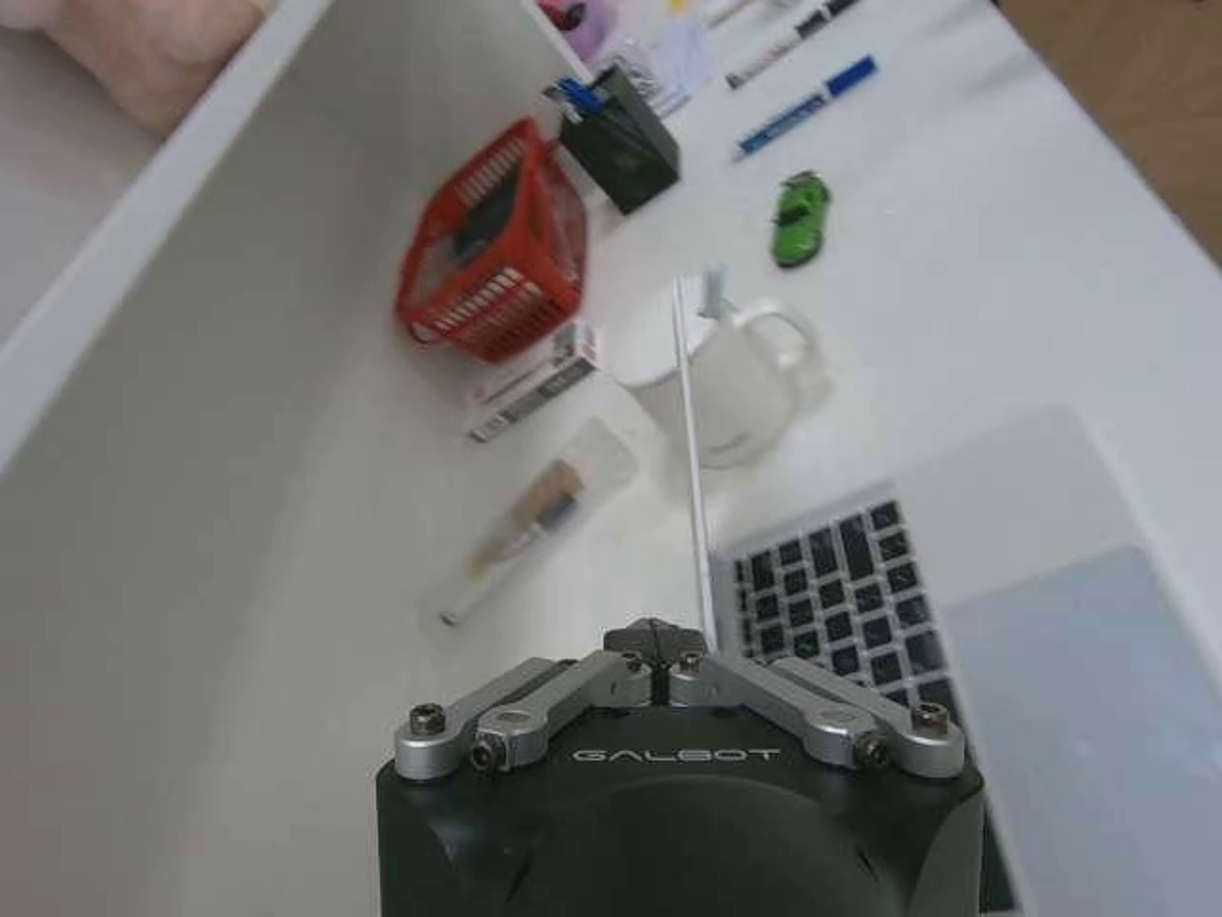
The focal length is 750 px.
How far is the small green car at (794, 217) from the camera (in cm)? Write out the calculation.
Physical size ~ 3.8 cm
Edge pixels: (777, 215), (824, 223)
Apparent size = sqrt((824 - 777)**2 + (223 - 215)**2) = 48 px
Depth = focal length * physical size / apparent size = 750 * 3.8 / 48 = 59.4 cm
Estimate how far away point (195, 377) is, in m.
0.557
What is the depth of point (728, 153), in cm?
73.0
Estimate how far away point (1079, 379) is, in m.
0.380
